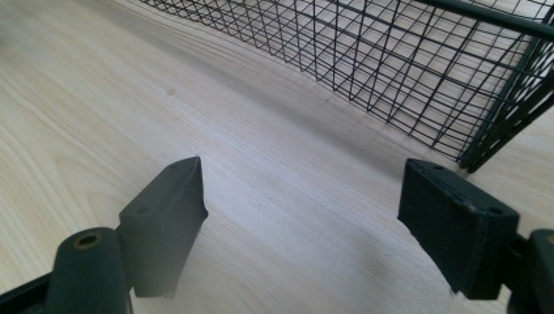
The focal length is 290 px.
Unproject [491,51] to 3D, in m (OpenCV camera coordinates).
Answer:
(0.137, -0.067, 0.179)

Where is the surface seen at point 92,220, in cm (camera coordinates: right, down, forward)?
(-10.1, 3.5, 15.4)

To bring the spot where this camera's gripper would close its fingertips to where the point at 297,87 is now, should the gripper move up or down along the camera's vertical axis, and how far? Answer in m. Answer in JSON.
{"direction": "up", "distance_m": 0.052}

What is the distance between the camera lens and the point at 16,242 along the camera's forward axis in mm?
153

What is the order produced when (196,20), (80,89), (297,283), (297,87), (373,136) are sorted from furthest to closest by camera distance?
1. (196,20)
2. (80,89)
3. (297,87)
4. (373,136)
5. (297,283)

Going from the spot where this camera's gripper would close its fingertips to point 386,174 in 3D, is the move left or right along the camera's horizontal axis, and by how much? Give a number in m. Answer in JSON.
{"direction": "right", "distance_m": 0.048}

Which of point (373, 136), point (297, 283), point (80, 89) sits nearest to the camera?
point (297, 283)

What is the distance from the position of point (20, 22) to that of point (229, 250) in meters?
0.304

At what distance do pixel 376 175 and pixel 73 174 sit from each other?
0.581 feet

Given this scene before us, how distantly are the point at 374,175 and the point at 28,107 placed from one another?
244 millimetres

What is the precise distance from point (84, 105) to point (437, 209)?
224 mm

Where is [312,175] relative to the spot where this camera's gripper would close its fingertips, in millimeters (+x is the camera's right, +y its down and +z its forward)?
(11, 4, 40)

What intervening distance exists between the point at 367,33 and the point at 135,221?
19.7 cm

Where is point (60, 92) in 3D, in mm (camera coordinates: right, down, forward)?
(-161, -48, 210)

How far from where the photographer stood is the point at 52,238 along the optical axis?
152 mm

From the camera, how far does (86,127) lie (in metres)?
0.189

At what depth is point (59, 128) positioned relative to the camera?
0.630 feet

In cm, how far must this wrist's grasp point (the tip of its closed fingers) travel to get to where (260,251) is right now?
4.8

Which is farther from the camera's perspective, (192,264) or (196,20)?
(196,20)

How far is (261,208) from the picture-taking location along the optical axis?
0.480 feet

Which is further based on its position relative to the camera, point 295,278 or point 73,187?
point 73,187

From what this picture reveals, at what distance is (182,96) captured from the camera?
0.632 feet

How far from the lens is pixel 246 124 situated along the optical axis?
0.571 ft

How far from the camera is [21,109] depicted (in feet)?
0.678

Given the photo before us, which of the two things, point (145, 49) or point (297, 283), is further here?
point (145, 49)

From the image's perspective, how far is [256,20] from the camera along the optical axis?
0.223 m
